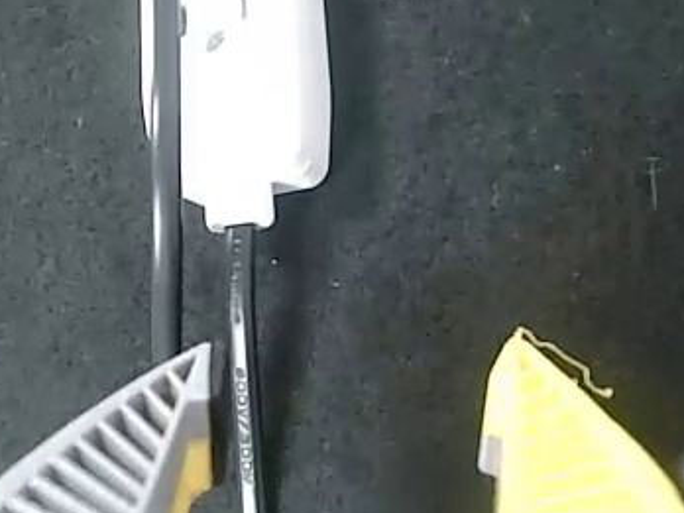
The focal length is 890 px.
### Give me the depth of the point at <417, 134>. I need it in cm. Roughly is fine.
16cm

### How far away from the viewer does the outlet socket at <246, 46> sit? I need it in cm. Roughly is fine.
15cm

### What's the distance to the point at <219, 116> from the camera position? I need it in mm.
149mm

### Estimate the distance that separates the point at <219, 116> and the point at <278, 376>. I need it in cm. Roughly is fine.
5cm

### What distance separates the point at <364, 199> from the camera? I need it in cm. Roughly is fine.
16cm

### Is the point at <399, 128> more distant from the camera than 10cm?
yes

